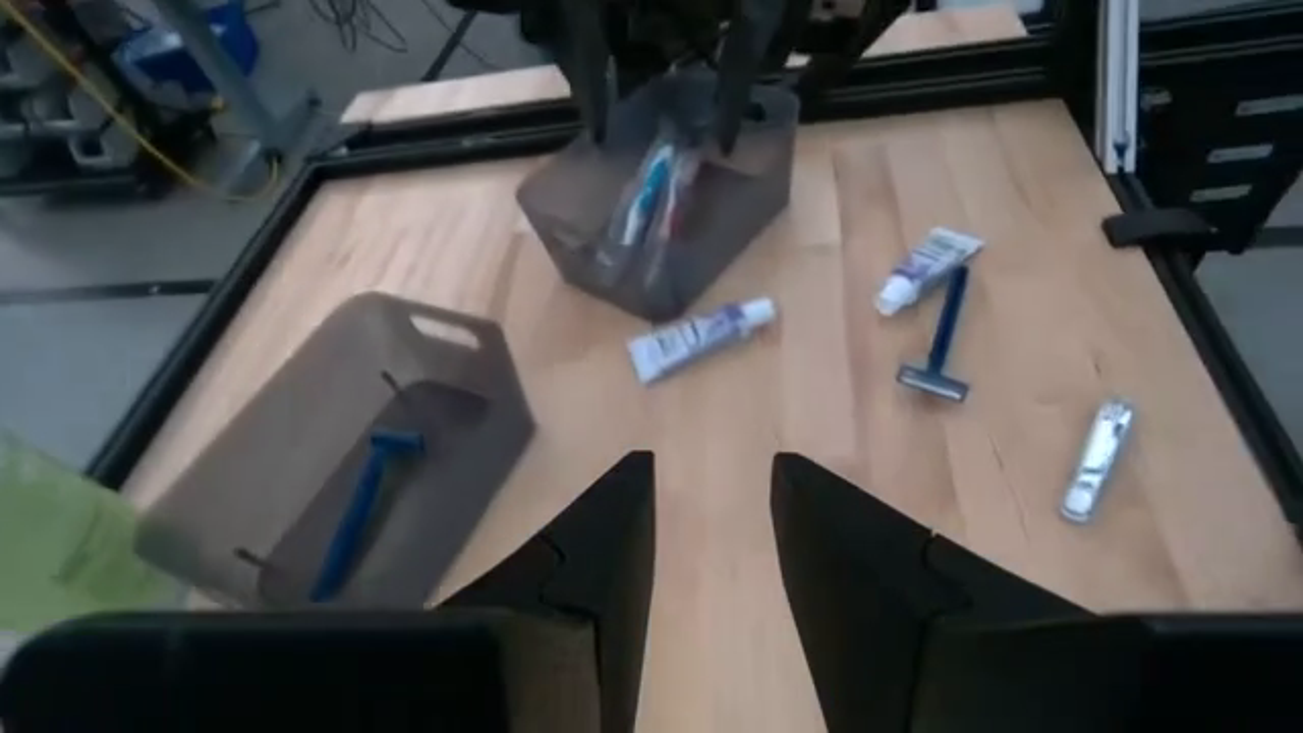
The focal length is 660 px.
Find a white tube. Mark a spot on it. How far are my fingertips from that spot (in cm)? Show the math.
Where the fingertips would meet: pixel (717, 487), depth ≈ 11.0 cm
White tube: pixel (685, 343), depth ≈ 44.8 cm
Forward = object depth - fingertip depth = 44.8 - 11.0 = 33.8 cm
Right of the fingertips ≈ 0.9 cm
Down from the fingertips ≈ -3.9 cm
Straight-line distance = √(forward² + right² + down²) = √(33.8² + 0.9² + (-3.9)²) = 34.0 cm
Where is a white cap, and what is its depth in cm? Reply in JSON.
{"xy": [898, 294], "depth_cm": 43.3}
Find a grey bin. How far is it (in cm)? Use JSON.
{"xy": [567, 194], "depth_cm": 51.6}
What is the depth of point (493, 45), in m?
2.74
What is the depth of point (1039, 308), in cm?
42.7
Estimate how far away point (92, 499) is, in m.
0.36
